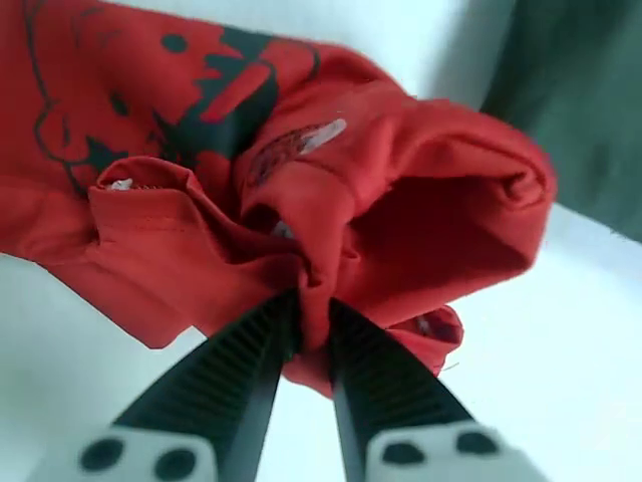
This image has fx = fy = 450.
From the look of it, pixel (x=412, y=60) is 19 centimeters from the camera.
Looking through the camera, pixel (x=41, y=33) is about 17 centimeters away.
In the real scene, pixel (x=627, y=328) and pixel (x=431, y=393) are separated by 18 centimeters, point to point.
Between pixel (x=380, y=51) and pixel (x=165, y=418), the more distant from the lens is pixel (x=380, y=51).
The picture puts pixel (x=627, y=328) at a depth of 22 centimeters.
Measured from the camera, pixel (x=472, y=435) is 8 centimeters away.
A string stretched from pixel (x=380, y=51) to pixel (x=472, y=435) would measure 16 centimeters.
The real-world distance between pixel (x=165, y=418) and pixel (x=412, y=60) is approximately 16 centimeters.
